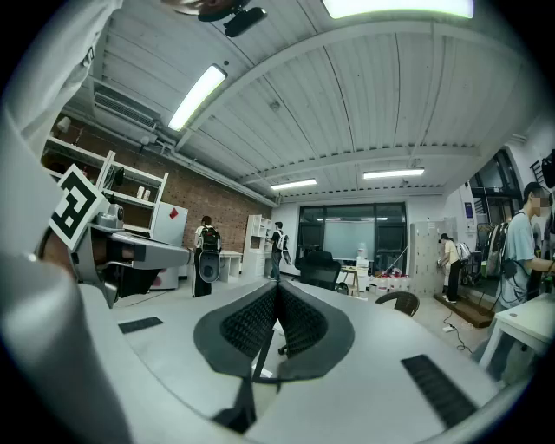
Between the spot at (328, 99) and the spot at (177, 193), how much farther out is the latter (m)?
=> 1.18 m.
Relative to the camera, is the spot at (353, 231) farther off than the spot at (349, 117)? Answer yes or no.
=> Yes.
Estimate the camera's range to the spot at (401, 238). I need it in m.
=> 2.95 m.
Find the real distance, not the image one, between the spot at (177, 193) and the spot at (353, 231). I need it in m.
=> 4.86 m.
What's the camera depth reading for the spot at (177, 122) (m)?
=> 1.31 m.
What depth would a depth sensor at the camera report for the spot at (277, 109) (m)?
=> 1.53 m.
